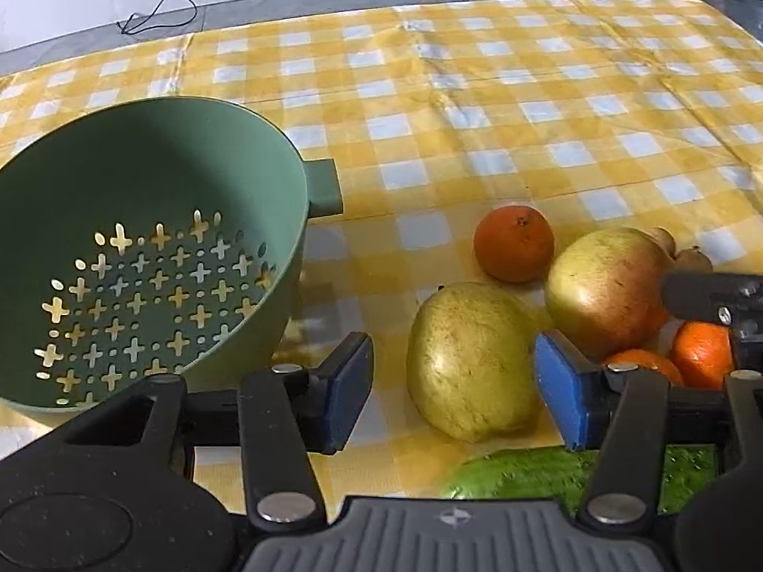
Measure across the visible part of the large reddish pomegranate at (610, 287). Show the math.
Physical size: about 6.0 cm
Edge pixels: (569, 246), (655, 332)
Size in the image = sqrt((655 - 569)^2 + (332 - 246)^2) = 122 px
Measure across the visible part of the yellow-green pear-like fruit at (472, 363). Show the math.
Physical size: about 6.8 cm
Edge pixels: (468, 283), (476, 441)
Size in the image = sqrt((476 - 468)^2 + (441 - 283)^2) = 158 px
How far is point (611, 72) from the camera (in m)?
0.51
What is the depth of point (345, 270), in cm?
31.6
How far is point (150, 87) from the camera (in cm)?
45.1
